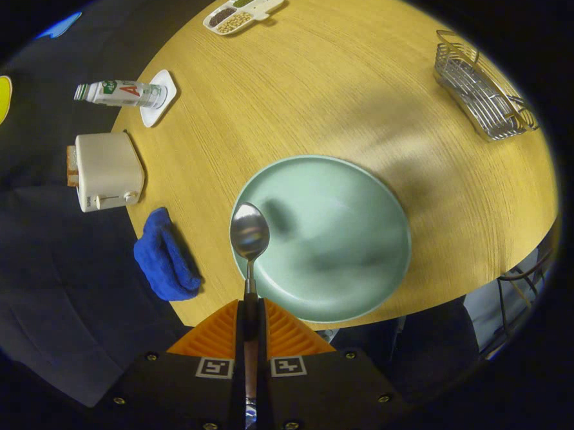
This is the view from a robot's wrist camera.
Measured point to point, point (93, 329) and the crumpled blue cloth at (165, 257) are 54.0 cm apart.
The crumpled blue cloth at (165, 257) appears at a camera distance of 33.2 cm.
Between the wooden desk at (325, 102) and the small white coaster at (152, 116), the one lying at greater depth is the small white coaster.
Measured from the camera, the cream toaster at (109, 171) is 31.5 cm away.
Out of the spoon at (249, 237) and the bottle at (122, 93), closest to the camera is the spoon.
